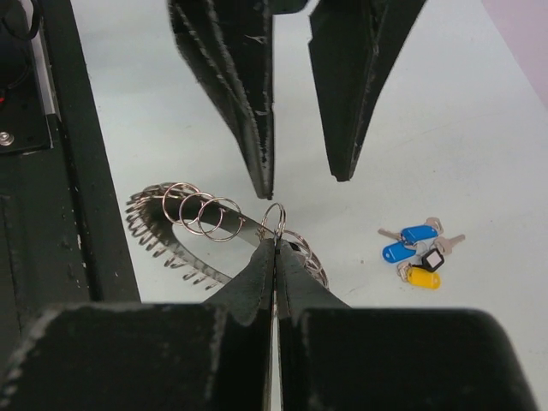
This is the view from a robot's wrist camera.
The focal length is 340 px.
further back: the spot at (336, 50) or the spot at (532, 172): The spot at (532, 172)
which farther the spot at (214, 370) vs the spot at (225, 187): The spot at (225, 187)
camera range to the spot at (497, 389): 0.030m
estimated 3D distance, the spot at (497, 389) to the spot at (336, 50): 0.125m
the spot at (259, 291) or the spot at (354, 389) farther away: The spot at (259, 291)
